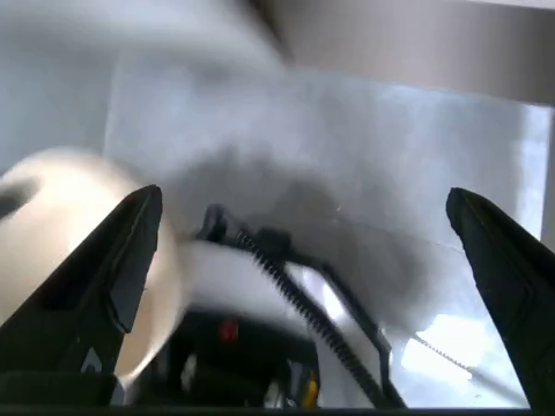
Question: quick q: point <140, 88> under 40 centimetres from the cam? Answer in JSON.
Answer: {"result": false}

